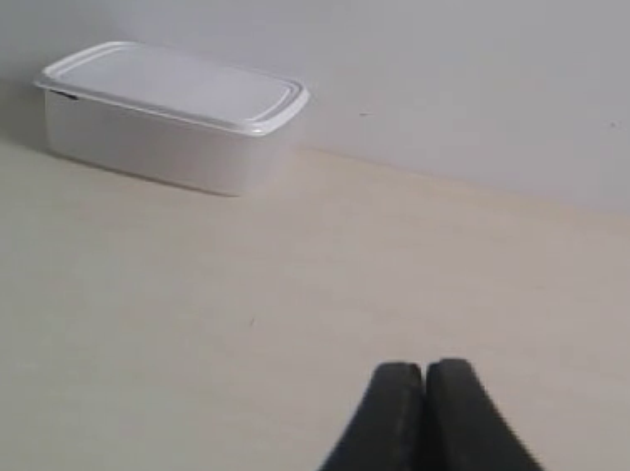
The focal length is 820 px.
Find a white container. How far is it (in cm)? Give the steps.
Location: (154, 112)
Edge pixels: (35, 83), (289, 146)
Size in the image = sqrt((289 - 35)^2 + (146 - 83)^2) = 262 px
Real size: about 19.3 cm
Distance from the camera = focal length * real size / size in the image = 820 * 19.3 / 262 = 60.4 cm
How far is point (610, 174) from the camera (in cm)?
72.6
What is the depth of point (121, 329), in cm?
46.5
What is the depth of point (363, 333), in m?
0.505
